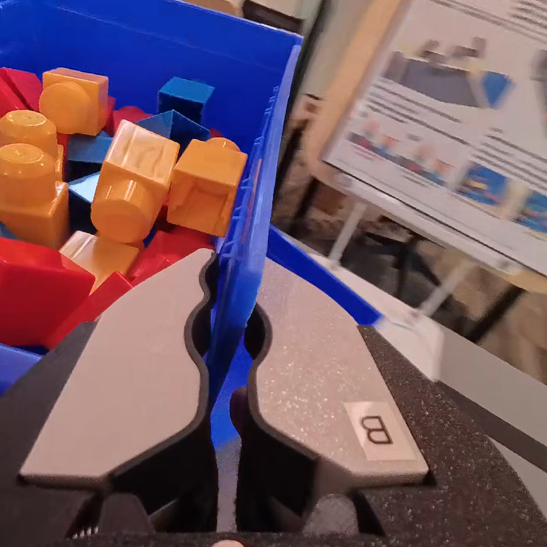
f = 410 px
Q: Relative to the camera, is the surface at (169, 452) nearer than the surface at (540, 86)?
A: yes
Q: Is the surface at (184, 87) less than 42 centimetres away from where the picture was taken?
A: yes
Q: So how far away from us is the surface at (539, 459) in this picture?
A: 48.7 centimetres
